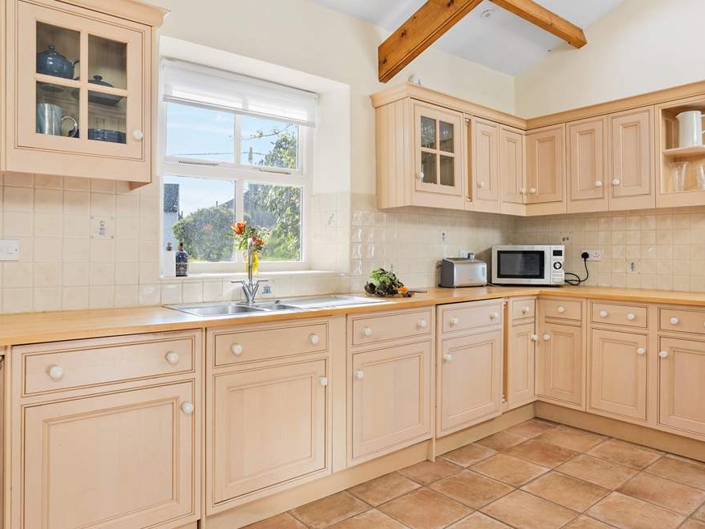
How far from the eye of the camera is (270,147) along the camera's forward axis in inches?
130

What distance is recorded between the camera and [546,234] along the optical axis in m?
4.22

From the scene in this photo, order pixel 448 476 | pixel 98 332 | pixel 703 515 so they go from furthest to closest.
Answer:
pixel 448 476 > pixel 703 515 > pixel 98 332

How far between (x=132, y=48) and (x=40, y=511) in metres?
1.75

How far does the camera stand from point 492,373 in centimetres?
325

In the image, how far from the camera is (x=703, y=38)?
3.32m

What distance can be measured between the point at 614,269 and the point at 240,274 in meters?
2.70

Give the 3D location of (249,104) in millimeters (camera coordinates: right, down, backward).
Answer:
(-608, -952, -3135)

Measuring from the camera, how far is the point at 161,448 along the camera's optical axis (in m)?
1.99

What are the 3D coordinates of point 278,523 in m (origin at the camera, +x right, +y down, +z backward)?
(-0.32, 1.13, -2.30)

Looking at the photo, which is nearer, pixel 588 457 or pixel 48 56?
pixel 48 56

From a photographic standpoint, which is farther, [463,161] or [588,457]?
[463,161]

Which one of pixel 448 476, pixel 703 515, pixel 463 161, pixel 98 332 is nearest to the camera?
pixel 98 332

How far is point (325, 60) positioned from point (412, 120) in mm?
640

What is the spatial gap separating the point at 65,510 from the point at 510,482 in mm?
2005

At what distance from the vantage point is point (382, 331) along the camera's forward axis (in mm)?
2668

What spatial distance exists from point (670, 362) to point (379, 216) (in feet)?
6.40

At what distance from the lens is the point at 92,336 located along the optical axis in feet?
5.94

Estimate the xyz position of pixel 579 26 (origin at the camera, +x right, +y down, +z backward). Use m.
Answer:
(1.72, -1.80, -3.89)

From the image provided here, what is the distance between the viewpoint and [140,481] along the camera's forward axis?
1.95 m

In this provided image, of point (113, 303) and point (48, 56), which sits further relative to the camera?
point (113, 303)

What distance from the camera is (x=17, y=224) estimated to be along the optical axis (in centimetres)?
224

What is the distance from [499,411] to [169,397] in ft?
6.99
